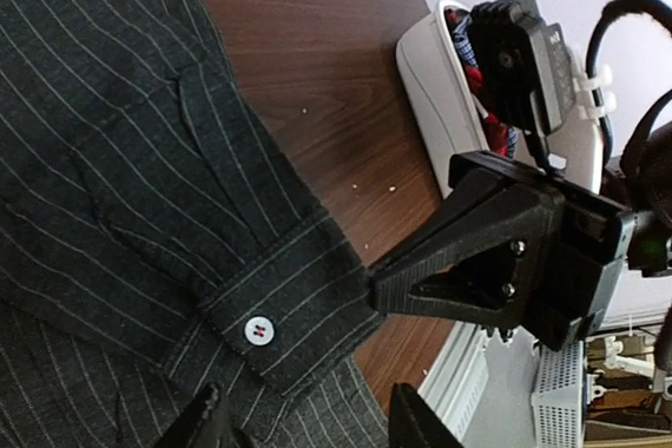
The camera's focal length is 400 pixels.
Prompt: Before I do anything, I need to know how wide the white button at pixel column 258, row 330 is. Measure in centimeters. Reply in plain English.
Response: To grasp the white button at pixel column 258, row 330, the gripper must open about 1.2 centimeters.

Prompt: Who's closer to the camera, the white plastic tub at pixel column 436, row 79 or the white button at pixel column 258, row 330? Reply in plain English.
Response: Measured from the camera, the closer of the white plastic tub at pixel column 436, row 79 and the white button at pixel column 258, row 330 is the white button.

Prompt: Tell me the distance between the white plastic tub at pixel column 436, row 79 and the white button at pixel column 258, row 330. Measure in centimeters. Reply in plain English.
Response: The actual distance between the white plastic tub at pixel column 436, row 79 and the white button at pixel column 258, row 330 is close to 34.3 centimeters.

